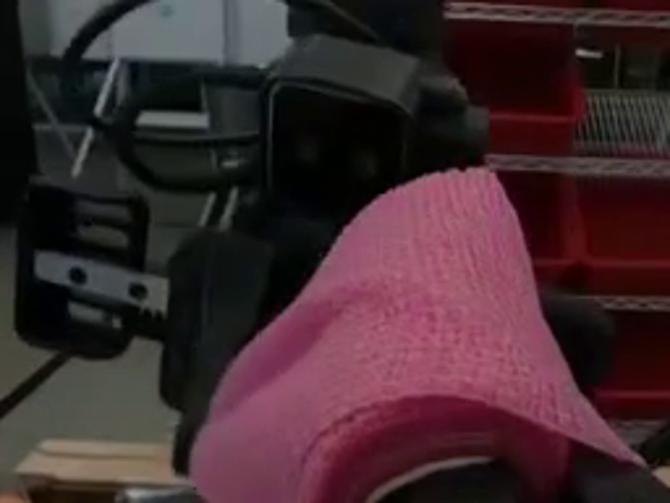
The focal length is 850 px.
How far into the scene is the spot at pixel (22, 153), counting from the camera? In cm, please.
475.1 cm.
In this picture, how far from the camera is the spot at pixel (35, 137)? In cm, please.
480.4 cm.
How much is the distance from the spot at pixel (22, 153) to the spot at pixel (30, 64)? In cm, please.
49.0 cm.
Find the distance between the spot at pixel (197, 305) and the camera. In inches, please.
10.2 in.
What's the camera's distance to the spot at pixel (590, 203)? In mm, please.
2113 mm.
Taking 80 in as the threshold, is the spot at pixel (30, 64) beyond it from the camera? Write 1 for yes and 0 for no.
1
